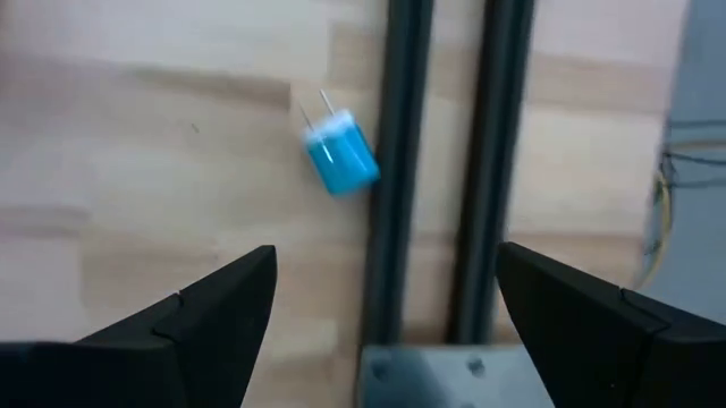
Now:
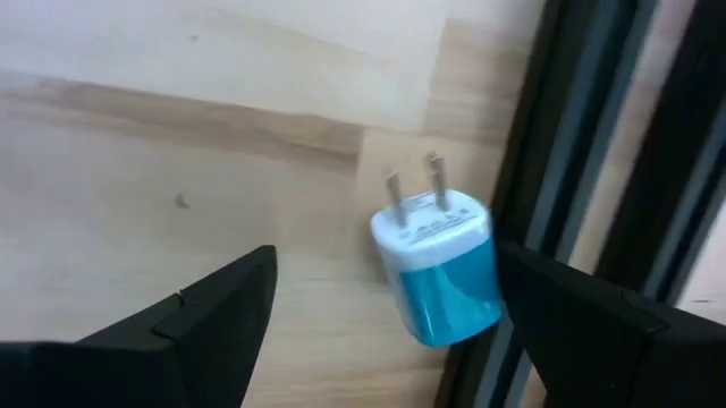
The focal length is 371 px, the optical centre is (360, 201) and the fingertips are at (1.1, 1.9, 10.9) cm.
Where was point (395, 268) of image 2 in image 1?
[307, 149]
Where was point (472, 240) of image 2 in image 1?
[344, 127]
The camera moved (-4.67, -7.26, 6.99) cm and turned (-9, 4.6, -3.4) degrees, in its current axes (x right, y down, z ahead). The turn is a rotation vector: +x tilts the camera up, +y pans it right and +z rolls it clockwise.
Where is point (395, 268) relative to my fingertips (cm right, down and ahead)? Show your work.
Same point in image 1: (307, 149)
Lens distortion: small
With the camera's turn undone = (307, 149) rotated by (9, -4.6, 3.4) degrees = (279, 82)
Shift in y = 82 - 268 = -186 px
Pixels from centre = 82 - 201 = -119 px
Depth = (focal length * move down - pixels from centre * move ahead) / shift = (371 * (-7.26) - (-119) * 6.99) / (-186) = (-2693.46 - (-831.81)) / (-186) = -1861.65 / (-186) = 10.0 cm
Right of the camera = (x - centre x) * depth / focal length = (395 - 360) * 10.0 / 371 = 0.9 cm
Down from the camera = (y - centre y) * depth / focal length = (268 - 201) * 10.0 / 371 = 1.8 cm
Offset = (right, down, depth) - fingertips = (0.9, 1.8, 10.0) - (1.1, 1.9, 10.9) = (-0.2, -0.1, -0.9) cm
Is that point where the fingertips would close? yes
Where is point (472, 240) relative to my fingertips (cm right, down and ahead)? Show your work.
Same point in image 1: (344, 127)
Lens distortion: small
With the camera's turn undone = (344, 127) rotated by (9, -4.6, 3.4) degrees = (319, 61)
Shift in y = 61 - 240 = -179 px
Pixels from centre = 61 - 201 = -140 px
Depth = (focal length * move down - pixels from centre * move ahead) / shift = (371 * (-7.26) - (-140) * 6.99) / (-179) = (-2693.46 - (-978.6)) / (-179) = -1714.86 / (-179) = 9.6 cm
Right of the camera = (x - centre x) * depth / focal length = (472 - 360) * 9.6 / 371 = 2.9 cm
Down from the camera = (y - centre y) * depth / focal length = (240 - 201) * 9.6 / 371 = 1.0 cm
Offset = (right, down, depth) - fingertips = (2.9, 1.0, 9.6) - (1.1, 1.9, 10.9) = (1.8, -0.9, -1.3) cm
Is that point where the fingertips would close? maybe
